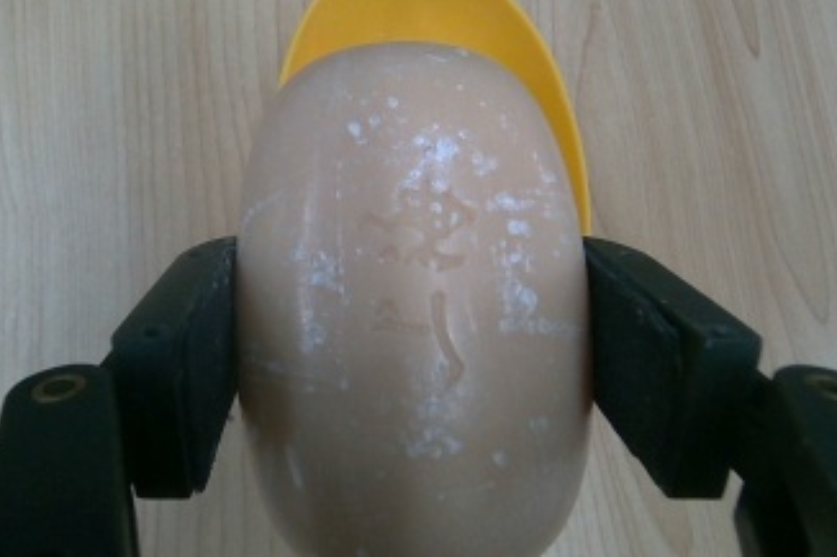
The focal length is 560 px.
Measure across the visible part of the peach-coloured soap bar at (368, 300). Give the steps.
Actual size: about 5.2 cm
Opposite edges: (237, 300), (584, 300)
Apparent size = 584 - 237 = 347 px
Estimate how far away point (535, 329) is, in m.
0.08
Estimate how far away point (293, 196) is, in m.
0.08
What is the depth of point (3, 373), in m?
0.17
